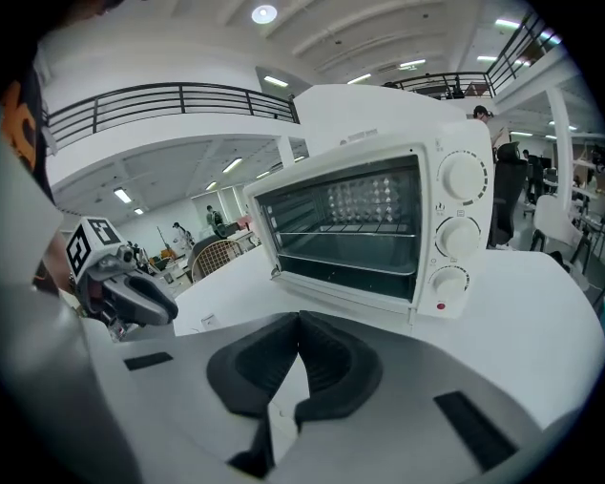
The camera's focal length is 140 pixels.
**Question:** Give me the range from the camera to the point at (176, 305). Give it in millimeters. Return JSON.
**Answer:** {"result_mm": 233}

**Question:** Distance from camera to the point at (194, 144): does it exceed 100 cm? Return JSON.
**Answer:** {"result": true}

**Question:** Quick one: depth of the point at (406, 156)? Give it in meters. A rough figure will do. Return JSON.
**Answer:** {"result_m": 0.12}

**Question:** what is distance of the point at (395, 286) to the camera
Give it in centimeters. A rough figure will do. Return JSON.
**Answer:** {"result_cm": 23}

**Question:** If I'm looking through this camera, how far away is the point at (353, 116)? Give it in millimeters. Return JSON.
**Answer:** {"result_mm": 2639}

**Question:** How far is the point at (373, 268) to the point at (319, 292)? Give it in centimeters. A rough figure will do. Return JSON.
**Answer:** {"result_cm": 15}

